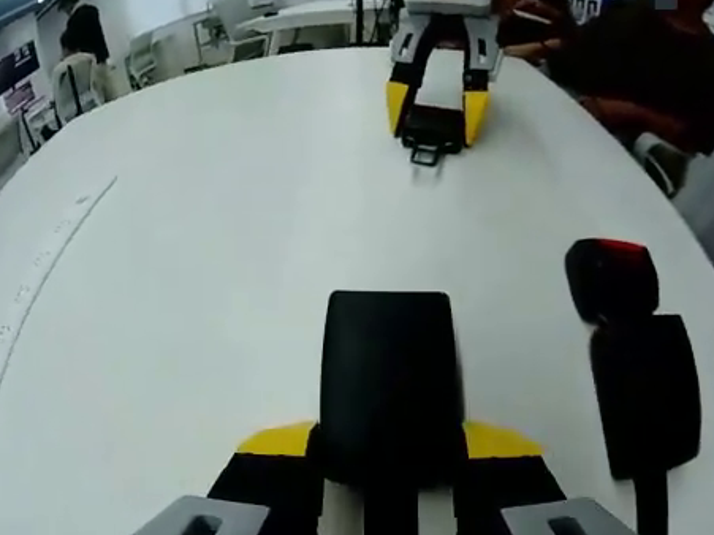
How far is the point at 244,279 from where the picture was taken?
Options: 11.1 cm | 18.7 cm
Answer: 18.7 cm
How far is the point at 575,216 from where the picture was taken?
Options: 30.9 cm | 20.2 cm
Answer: 20.2 cm
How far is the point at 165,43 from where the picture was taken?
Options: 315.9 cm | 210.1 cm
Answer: 315.9 cm
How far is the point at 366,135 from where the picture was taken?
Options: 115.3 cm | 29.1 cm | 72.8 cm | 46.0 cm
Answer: 29.1 cm
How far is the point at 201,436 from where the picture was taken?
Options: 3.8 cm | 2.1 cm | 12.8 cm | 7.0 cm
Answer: 12.8 cm
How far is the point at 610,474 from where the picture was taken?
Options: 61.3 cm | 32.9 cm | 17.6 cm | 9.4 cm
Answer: 9.4 cm
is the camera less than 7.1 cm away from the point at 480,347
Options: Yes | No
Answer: No
